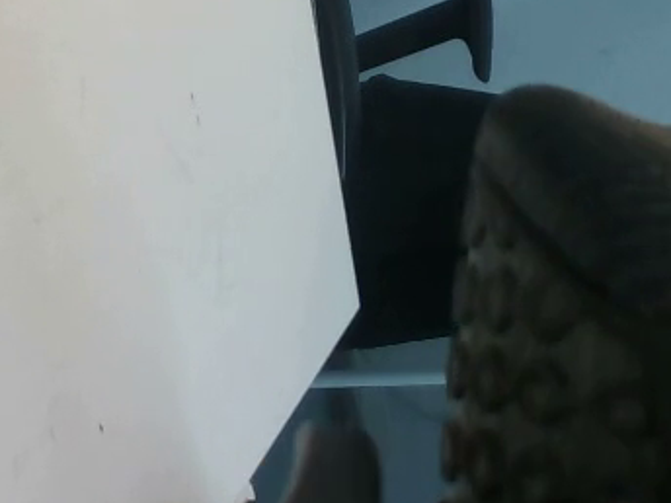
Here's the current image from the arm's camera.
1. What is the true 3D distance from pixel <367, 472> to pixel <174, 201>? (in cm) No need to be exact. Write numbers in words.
Forty-four centimetres.
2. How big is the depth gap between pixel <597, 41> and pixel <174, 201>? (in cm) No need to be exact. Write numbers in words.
One hundred seventy-nine centimetres.
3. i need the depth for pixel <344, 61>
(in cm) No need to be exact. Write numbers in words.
One hundred eighteen centimetres.
